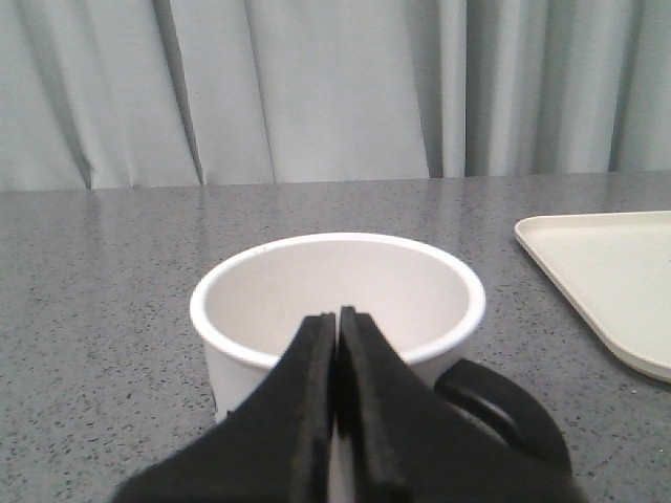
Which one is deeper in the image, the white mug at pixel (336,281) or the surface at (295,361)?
The white mug at pixel (336,281).

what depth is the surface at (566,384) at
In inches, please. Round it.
About 10 in.

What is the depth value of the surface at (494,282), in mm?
About 356 mm.

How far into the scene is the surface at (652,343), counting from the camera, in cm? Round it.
About 28 cm.

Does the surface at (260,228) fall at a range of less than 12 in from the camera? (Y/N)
N.

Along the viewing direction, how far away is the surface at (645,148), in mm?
About 634 mm.

